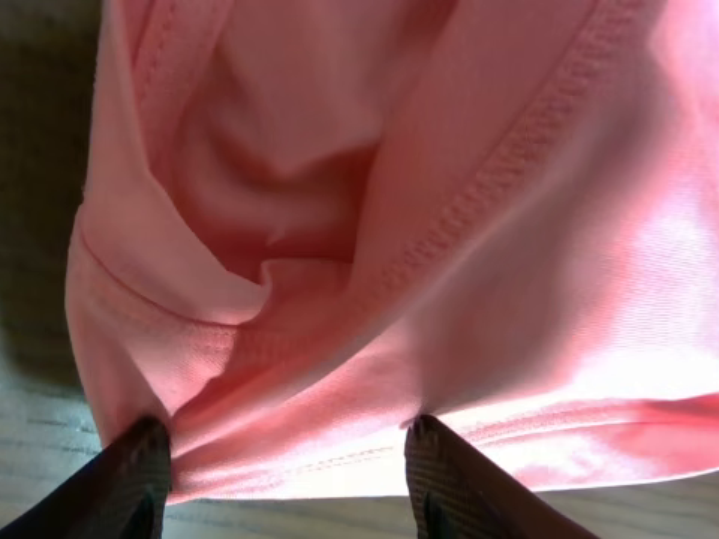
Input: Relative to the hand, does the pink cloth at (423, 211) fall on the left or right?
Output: Right
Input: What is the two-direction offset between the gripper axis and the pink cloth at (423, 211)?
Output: 2.3 cm to the right / 4.6 cm up
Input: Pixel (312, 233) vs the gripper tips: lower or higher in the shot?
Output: Higher
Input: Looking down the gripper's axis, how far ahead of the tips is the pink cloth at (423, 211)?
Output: 0.5 cm
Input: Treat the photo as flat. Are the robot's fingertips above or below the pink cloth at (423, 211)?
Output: Below
